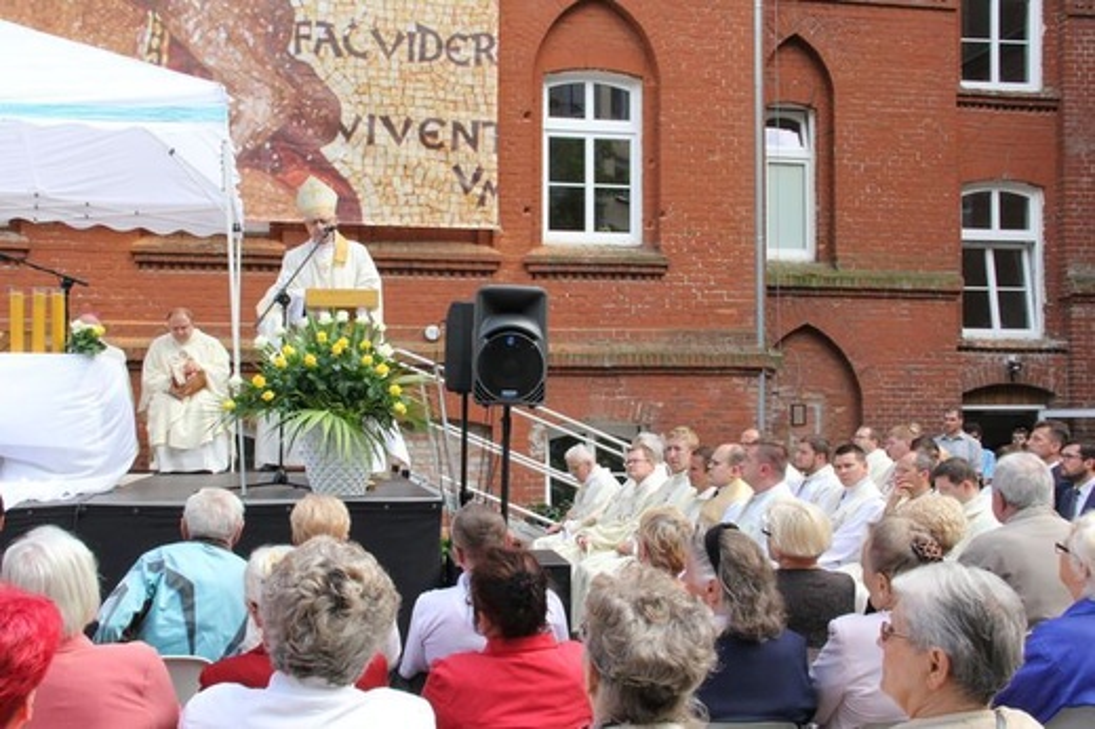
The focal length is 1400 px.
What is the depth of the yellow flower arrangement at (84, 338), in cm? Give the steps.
Edges: (66, 345), (107, 345)
Real span: about 25.6 cm
Span in the image = 107 - 66 = 41 px
Depth = focal length * real span / span in the image = 1400 * 25.6 / 41 = 874.1 cm
